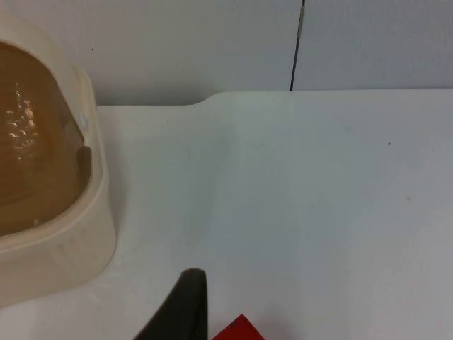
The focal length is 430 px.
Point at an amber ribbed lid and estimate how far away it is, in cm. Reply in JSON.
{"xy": [44, 157], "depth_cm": 37.0}
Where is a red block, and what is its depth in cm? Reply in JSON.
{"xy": [238, 325], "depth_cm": 41.3}
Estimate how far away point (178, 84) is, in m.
0.679
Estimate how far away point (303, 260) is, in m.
0.505
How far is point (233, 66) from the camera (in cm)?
64.9
